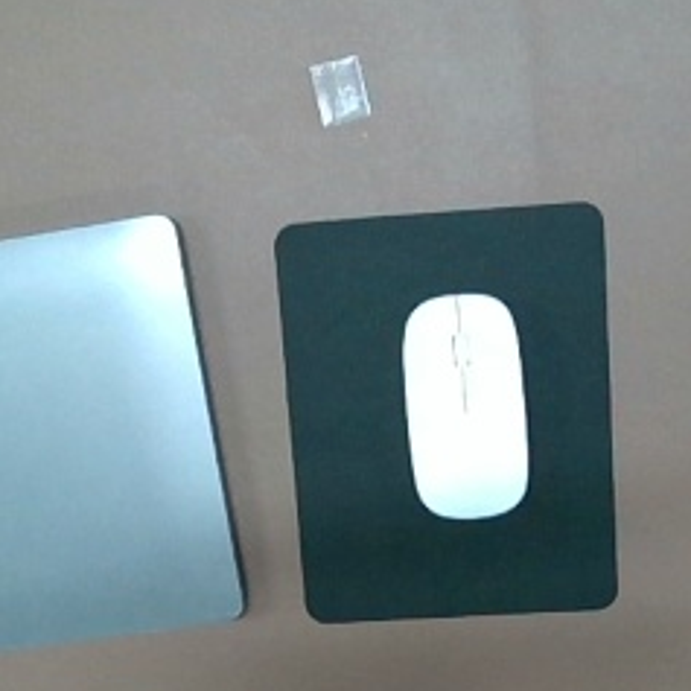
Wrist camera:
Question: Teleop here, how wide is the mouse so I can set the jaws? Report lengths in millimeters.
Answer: 58 mm

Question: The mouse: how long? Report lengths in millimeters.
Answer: 114 mm

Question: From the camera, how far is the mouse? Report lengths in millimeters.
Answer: 565 mm

